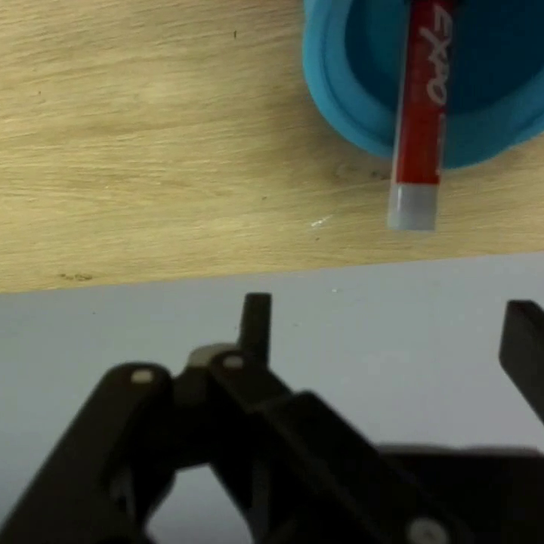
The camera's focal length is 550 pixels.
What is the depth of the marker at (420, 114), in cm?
19.1
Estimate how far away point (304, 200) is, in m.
0.342
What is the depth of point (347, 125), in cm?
20.2
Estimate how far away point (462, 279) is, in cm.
74.4
